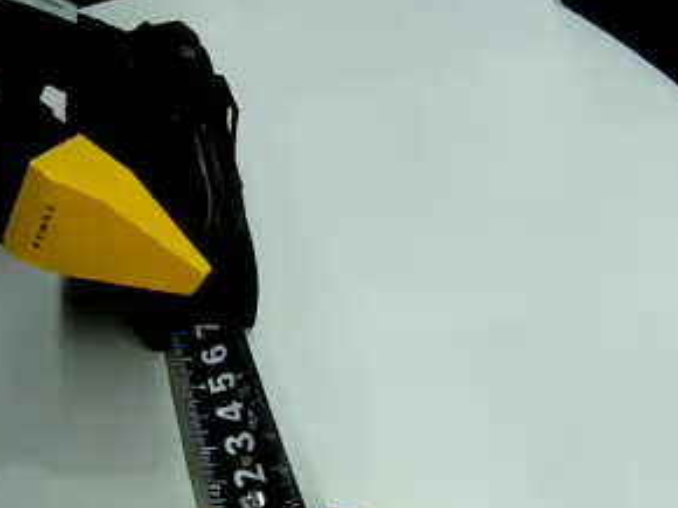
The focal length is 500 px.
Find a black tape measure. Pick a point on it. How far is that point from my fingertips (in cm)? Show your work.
Where the fingertips would meet: pixel (283, 491), depth ≈ 12.5 cm
Black tape measure: pixel (234, 448), depth ≈ 12.3 cm
Ahead = object depth - fingertip depth = 12.3 - 12.5 = -0.2 cm
Right of the fingertips ≈ -1.3 cm
Down from the fingertips ≈ -1.4 cm
Straight-line distance = √(ahead² + right² + down²) = √((-0.2)² + (-1.3)² + (-1.4)²) = 1.9 cm
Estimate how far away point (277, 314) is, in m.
0.17
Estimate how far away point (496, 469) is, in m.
0.13
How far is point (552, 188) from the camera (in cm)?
20.1
